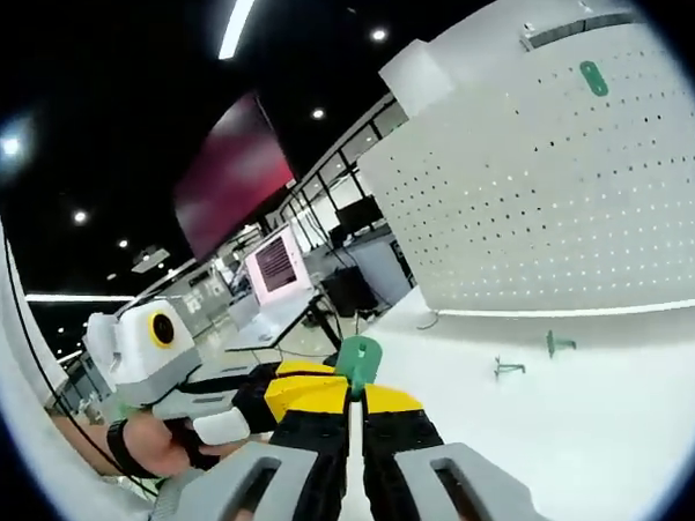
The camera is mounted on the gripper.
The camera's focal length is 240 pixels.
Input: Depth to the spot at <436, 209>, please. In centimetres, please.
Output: 38.7
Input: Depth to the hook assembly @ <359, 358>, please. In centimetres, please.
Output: 12.9
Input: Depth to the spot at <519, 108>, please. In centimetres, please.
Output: 20.0
